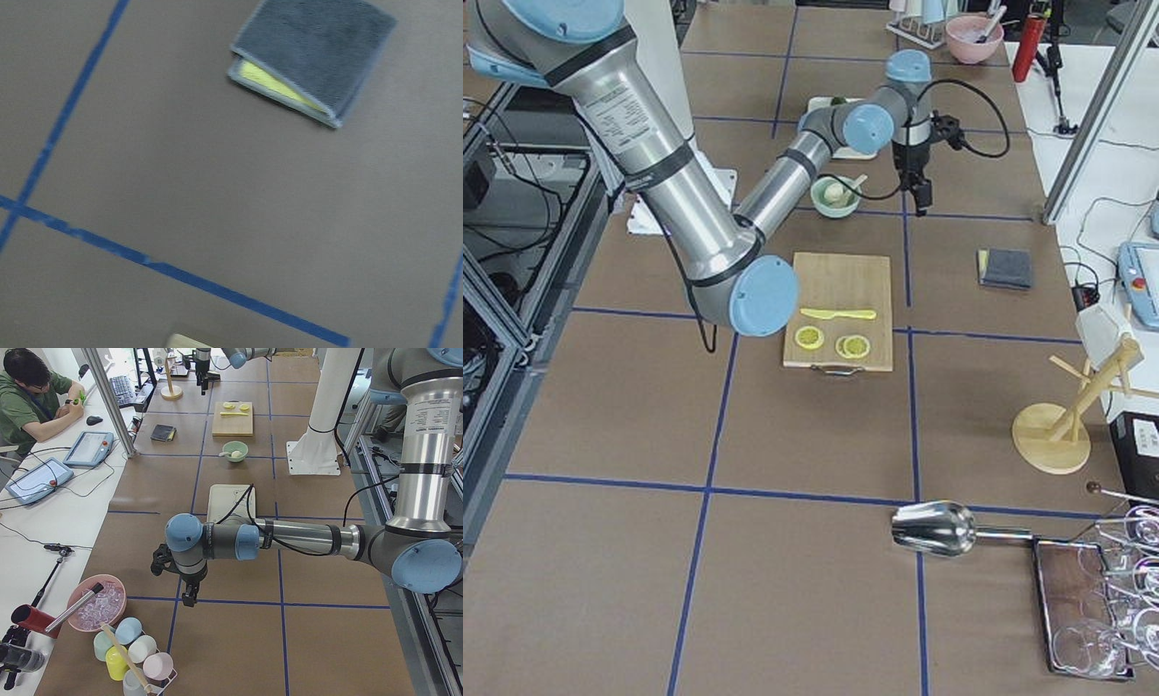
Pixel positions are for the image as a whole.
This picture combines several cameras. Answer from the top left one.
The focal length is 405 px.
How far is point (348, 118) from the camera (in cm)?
38.8
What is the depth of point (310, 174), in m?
0.379
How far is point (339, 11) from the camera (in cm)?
38.9
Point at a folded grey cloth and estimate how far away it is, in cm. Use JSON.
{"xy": [312, 44], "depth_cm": 38.2}
